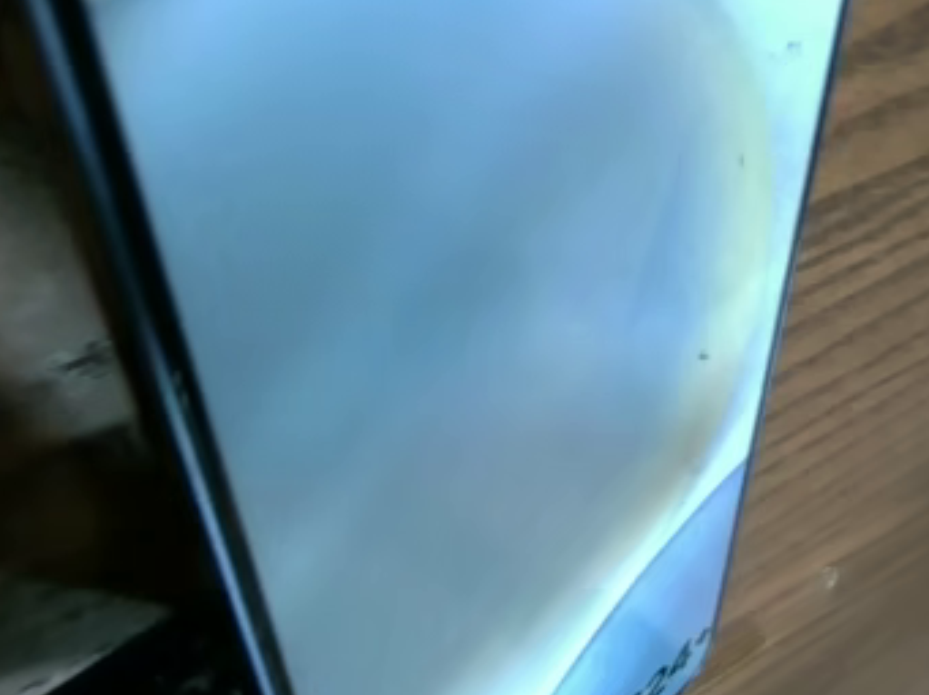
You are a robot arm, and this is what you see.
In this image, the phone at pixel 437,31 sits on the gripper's left.
